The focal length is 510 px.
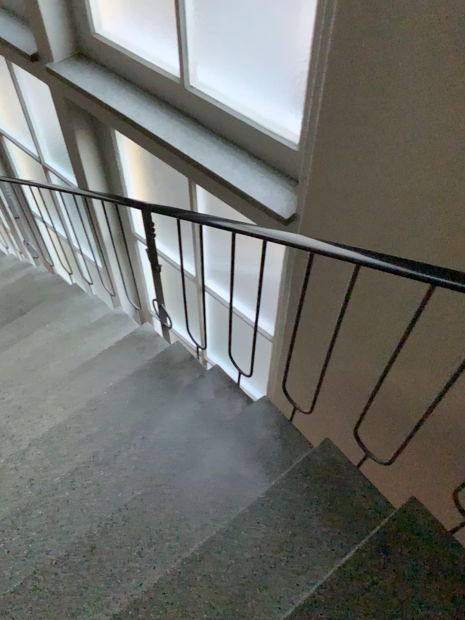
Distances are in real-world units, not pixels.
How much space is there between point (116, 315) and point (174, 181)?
938 mm

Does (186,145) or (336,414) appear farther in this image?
(336,414)

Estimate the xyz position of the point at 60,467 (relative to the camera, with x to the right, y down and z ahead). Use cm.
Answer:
(-70, 67, 210)

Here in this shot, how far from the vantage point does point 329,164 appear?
1517mm

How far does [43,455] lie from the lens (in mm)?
2203

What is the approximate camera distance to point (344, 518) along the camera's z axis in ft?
5.13

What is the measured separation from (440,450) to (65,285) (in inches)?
116

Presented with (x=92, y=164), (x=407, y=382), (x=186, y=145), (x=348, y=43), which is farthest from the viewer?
(x=92, y=164)

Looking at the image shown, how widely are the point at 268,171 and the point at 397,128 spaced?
0.81 m

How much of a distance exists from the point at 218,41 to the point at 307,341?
1.22 m

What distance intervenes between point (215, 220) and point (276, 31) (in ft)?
2.35

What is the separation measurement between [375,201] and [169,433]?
1.22 meters

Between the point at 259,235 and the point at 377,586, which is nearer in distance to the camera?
the point at 377,586

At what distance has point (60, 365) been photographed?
284 cm

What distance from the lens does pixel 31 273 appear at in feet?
13.9

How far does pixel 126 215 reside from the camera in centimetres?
315

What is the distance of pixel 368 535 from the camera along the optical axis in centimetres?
141

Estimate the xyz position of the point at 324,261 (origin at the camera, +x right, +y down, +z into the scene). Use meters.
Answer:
(0.33, -0.15, 1.84)

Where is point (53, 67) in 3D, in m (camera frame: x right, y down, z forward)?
(-0.86, -1.14, 2.49)

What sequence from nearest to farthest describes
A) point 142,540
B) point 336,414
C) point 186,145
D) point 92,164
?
1. point 142,540
2. point 186,145
3. point 336,414
4. point 92,164

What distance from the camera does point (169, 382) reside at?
2.42 metres

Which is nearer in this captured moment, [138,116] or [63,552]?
[63,552]

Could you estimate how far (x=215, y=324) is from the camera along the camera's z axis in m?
3.13
